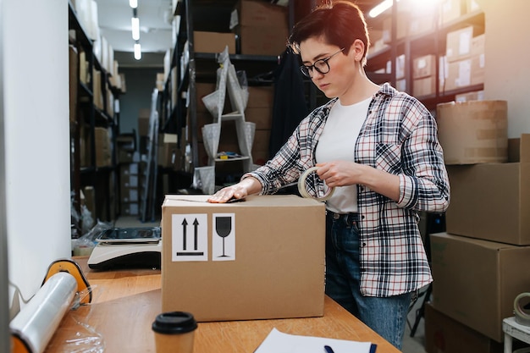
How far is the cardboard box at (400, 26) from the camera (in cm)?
444.9
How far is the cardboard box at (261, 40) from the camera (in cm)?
310.5
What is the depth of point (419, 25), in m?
4.254
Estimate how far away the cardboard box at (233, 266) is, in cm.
95.8
